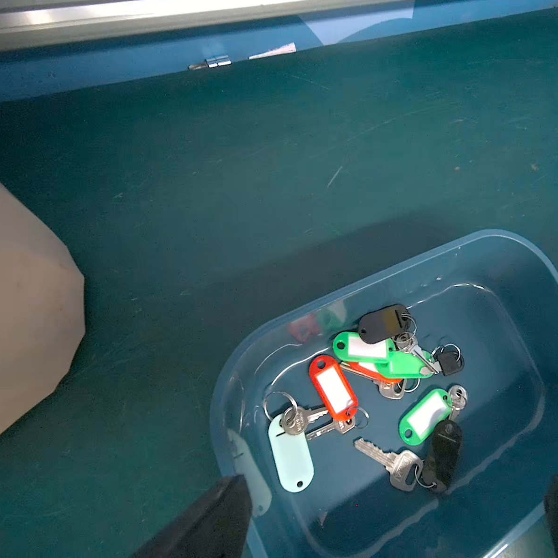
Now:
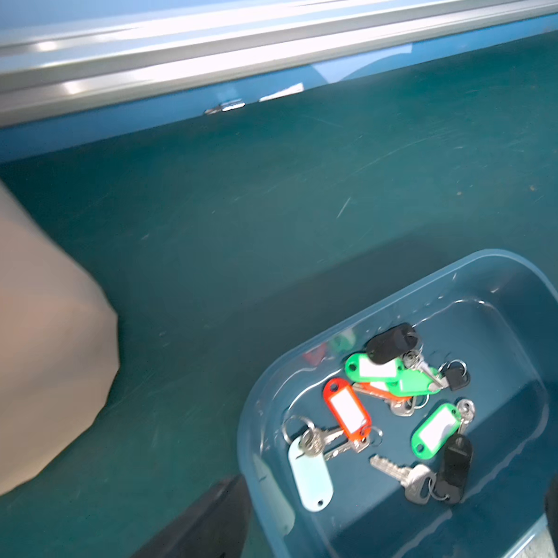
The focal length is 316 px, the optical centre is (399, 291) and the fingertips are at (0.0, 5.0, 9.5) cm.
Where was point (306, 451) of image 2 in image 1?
[288, 429]
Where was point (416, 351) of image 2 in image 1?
[409, 333]
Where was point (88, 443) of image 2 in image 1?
[49, 410]
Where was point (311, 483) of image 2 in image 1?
[291, 462]
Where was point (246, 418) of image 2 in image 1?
[221, 391]
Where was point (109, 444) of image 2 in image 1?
[73, 413]
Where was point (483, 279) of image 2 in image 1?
[483, 262]
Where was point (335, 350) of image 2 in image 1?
[323, 327]
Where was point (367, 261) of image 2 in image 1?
[360, 236]
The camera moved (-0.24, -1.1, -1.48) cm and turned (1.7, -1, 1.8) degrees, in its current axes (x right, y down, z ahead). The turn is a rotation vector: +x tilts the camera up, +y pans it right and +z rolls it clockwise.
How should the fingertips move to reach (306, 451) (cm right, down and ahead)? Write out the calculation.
In image 1: (288, 429)
Lens distortion: small
With the camera's turn undone = (288, 429) rotated by (-1.7, 1, -1.8) degrees = (297, 443)
Disparity in x = 297 - 306 = -9 px, too small to triangulate
Depth by eye ≈ 22.4 cm
Right of the camera ≈ -6.5 cm
Down from the camera ≈ 10.6 cm
Offset = (right, down, depth) - fingertips = (-6.5, 10.6, 22.4) - (0.0, 5.0, 9.5) = (-6.5, 5.6, 12.9) cm
Between the fingers? no
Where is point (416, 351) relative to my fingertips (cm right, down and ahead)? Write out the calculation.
In image 1: (409, 333)
Lens distortion: small, but non-square pixels can throw off triangulation
Depth by eye ≈ 26.4 cm
Right of the camera ≈ 1.4 cm
Down from the camera ≈ 4.7 cm
Offset = (right, down, depth) - fingertips = (1.4, 4.7, 26.4) - (0.0, 5.0, 9.5) = (1.4, -0.3, 16.9) cm
Between the fingers? no
